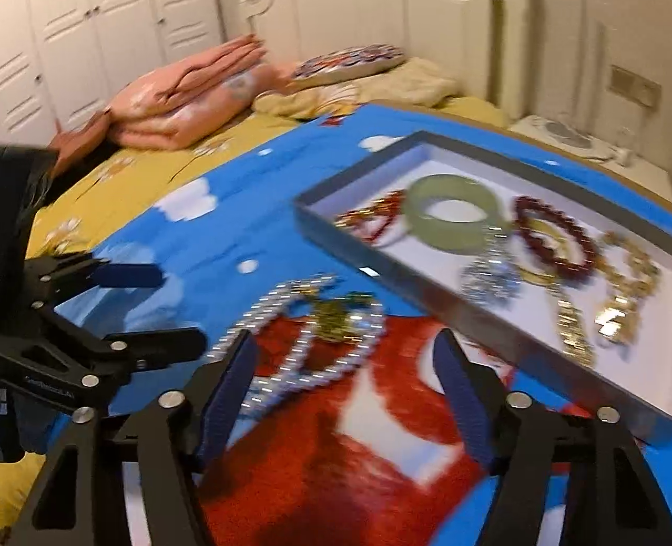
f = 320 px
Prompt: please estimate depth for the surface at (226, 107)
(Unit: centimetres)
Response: The camera is 95cm from the surface at (226, 107).

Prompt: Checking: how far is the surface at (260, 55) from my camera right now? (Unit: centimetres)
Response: Roughly 101cm from the viewpoint.

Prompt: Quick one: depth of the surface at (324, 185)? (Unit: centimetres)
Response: It's 24cm away.

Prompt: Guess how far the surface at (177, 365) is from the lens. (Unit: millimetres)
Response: It's 177mm away.

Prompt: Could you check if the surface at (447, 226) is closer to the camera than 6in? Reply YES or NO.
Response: NO

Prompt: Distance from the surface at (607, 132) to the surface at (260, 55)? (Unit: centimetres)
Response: Approximately 124cm.

